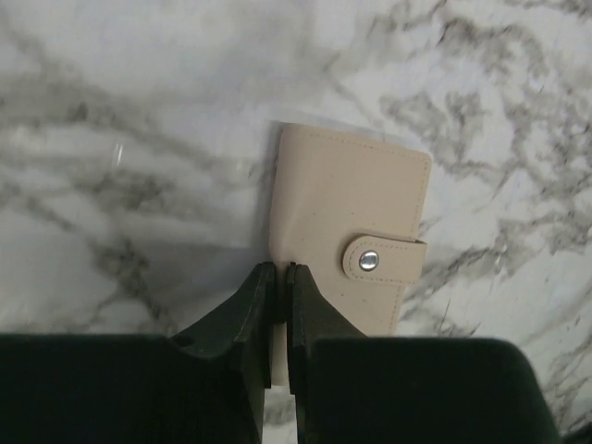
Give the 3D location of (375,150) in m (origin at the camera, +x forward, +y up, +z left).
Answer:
(0.156, 0.033, -0.033)

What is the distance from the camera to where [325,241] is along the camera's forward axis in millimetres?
156

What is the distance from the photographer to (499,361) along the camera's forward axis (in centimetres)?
3.3

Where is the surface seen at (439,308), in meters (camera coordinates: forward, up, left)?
(0.216, -0.049, -0.084)

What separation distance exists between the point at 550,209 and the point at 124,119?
0.262m

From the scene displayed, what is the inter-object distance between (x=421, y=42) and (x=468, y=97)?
1.66 inches

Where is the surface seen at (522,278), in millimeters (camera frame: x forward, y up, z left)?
(248, -36, -154)

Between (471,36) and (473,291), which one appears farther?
(473,291)

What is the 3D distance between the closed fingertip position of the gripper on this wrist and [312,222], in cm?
2.4

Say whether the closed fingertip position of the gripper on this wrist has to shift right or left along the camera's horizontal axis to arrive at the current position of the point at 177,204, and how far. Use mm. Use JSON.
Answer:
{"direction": "left", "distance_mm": 39}

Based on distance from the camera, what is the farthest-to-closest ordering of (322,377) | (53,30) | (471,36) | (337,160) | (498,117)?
(498,117)
(471,36)
(337,160)
(53,30)
(322,377)

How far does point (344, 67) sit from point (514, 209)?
150 millimetres

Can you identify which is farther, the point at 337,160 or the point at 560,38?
the point at 560,38

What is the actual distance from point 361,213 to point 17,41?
13.1 centimetres

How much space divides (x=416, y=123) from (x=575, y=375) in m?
0.305

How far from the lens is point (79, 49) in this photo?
111 mm

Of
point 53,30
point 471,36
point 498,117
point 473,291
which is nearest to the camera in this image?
point 53,30

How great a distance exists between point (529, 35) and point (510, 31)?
1.7 centimetres

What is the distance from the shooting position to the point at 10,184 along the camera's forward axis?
111 millimetres

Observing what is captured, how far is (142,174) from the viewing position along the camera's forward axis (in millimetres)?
127

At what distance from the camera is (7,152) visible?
10.9 centimetres

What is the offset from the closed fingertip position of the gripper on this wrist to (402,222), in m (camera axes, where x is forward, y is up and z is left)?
(0.020, 0.021, -0.055)

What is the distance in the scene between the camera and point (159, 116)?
0.125m

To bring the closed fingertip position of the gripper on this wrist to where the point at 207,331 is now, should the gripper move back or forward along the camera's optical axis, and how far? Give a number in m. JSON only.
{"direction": "back", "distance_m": 0.070}

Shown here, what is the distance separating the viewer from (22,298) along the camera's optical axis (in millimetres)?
119

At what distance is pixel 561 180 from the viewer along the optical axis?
243 mm

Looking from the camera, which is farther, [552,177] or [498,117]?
[552,177]
